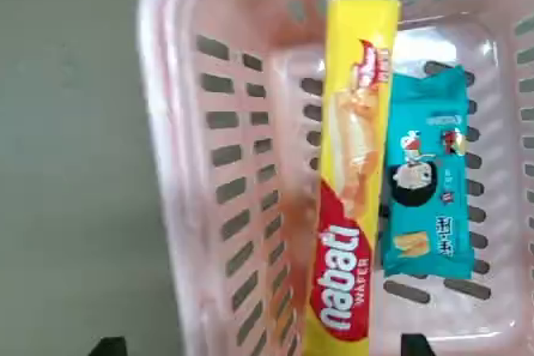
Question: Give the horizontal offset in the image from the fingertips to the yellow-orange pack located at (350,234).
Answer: It comes to 3.6 centimeters right.

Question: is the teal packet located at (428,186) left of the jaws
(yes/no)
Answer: no

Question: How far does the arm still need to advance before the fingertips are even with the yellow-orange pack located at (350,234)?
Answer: The yellow-orange pack located at (350,234): 7.2 centimeters.

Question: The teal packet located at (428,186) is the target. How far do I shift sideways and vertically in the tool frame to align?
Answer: It's 8.8 centimeters right and 3.4 centimeters up.

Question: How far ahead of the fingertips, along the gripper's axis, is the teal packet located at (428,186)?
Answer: 12.7 centimeters forward.

